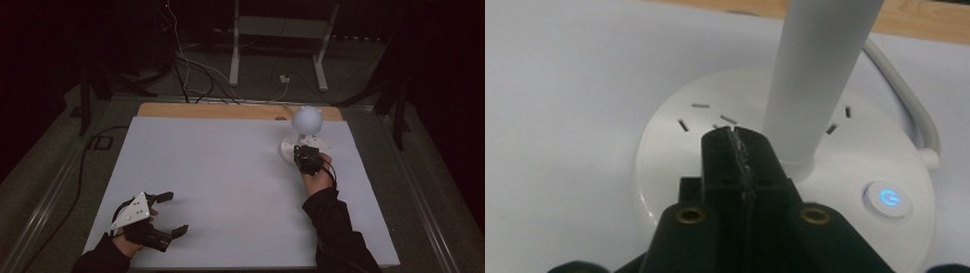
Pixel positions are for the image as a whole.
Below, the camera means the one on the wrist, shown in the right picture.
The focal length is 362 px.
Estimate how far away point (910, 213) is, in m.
0.129
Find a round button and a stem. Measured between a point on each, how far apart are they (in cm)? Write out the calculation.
Round button: pixel (885, 199), depth ~ 13.2 cm
Stem: pixel (829, 47), depth ~ 9.3 cm
Gap across the image ~ 5.8 cm
Depth gap = 13.2 - 9.3 = 3.9 cm
Distance = sqrt(gap across the image**2 + depth gap**2) = sqrt(5.8**2 + 3.9**2) = 7.0 cm
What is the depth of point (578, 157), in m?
0.178
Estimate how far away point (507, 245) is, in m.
0.149
